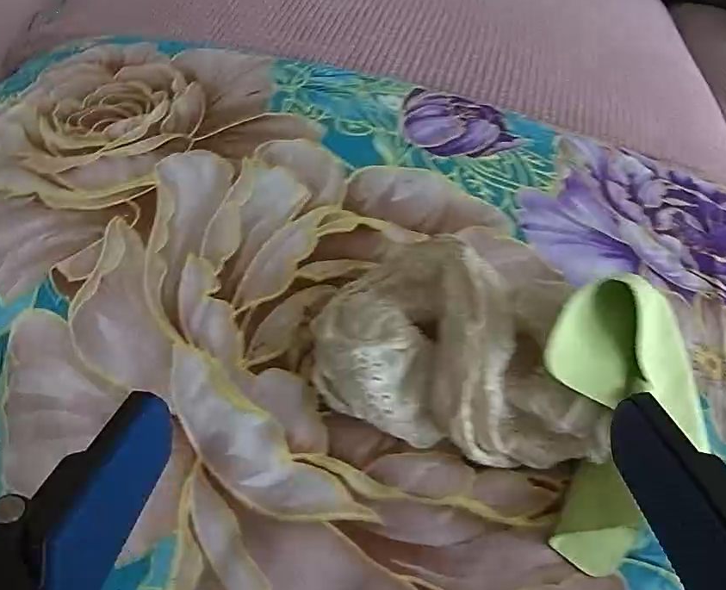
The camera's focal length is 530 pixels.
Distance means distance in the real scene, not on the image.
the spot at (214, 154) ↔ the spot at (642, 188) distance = 26 centimetres.
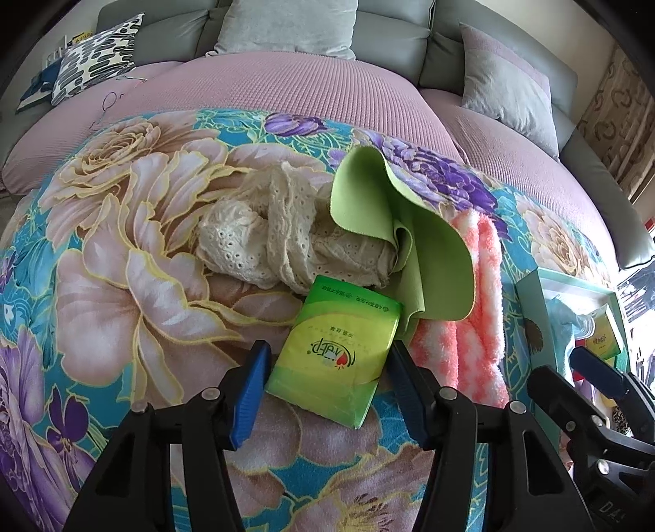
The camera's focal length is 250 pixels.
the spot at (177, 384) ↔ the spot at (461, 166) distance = 37 centimetres.
